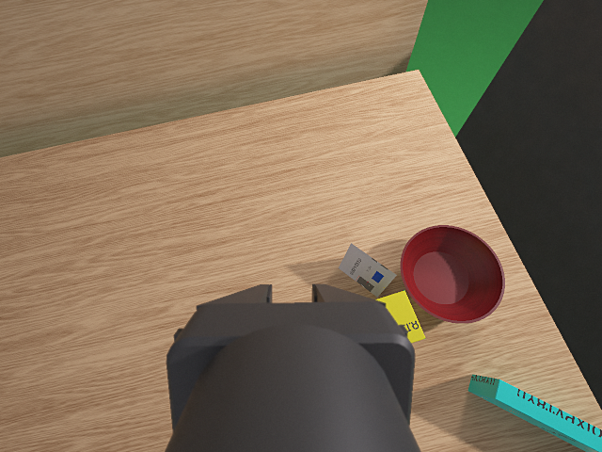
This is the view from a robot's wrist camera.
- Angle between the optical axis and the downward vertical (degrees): 23
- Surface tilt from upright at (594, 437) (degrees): 90
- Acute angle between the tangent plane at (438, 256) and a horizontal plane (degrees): 2
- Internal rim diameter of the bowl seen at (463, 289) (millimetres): 147
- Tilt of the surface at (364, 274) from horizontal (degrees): 72
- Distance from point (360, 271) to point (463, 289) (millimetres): 172
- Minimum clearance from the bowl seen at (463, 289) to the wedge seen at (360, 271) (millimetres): 15
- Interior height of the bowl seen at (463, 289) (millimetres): 43
